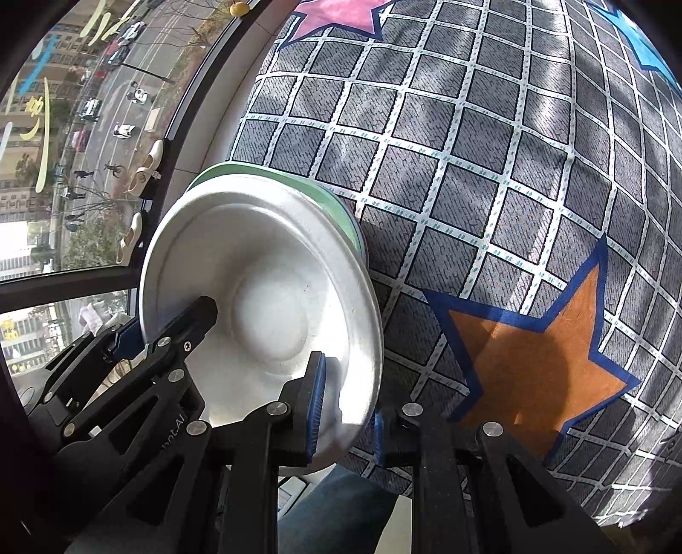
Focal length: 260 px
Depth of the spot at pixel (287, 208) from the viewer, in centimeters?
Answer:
8.5cm
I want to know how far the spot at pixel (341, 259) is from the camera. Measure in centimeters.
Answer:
8.5cm
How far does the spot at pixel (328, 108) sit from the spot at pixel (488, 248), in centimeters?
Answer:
13.5cm
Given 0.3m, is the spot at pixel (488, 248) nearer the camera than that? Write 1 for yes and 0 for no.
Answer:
1
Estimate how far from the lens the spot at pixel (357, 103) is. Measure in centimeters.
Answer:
14.0cm
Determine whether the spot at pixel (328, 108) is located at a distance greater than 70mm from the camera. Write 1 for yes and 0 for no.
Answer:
1
